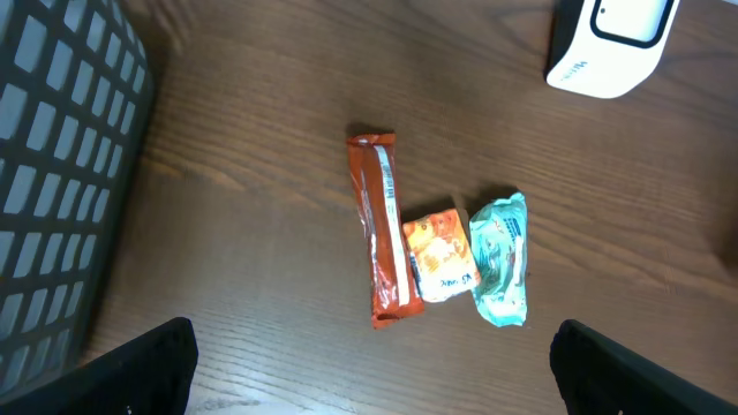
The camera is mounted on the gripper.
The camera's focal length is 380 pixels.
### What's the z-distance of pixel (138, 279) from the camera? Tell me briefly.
I'd say 13.3 in.

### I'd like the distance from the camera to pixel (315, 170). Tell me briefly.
About 14.4 in from the camera.

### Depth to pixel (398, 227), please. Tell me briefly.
I'd say 13.3 in.

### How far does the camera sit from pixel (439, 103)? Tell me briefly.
Roughly 15.3 in from the viewpoint.

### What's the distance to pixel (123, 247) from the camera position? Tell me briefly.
It's roughly 13.3 in from the lens.

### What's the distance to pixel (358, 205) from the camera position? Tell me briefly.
Its depth is about 14.2 in.

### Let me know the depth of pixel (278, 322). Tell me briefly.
Around 13.6 in.

